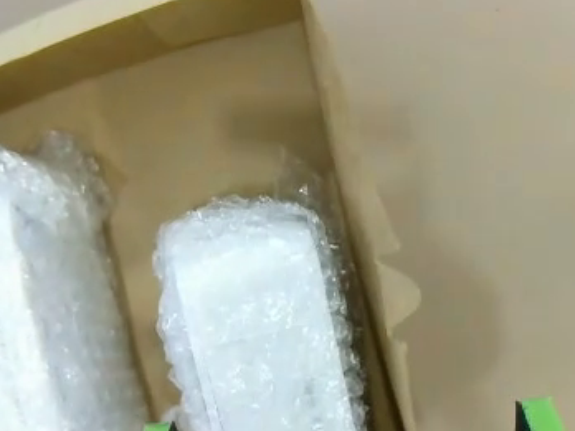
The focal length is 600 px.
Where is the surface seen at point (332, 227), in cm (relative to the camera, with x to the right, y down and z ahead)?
(1.9, 0.5, 25.2)

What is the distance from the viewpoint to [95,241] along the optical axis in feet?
0.83

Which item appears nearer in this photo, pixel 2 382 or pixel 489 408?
pixel 2 382

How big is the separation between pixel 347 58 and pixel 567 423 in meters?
0.20

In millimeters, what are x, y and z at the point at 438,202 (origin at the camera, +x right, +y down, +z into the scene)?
(67, -6, 263)

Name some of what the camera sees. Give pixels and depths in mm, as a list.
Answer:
- open brown cardboard box (108, 132): 275 mm

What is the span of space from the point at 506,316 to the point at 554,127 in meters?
0.09

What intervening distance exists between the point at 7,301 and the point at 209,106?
0.12 meters

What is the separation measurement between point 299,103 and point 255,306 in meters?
0.11

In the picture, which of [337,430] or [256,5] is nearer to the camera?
[337,430]

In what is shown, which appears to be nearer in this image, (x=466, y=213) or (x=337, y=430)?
(x=337, y=430)

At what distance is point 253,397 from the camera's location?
7.30 inches

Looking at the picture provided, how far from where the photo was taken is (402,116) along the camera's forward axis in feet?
0.87

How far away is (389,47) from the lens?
26.4cm

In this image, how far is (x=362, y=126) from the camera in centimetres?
26.6

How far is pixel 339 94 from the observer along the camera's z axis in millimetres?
193

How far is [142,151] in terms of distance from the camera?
0.897 ft

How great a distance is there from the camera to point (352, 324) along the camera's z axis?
0.22m
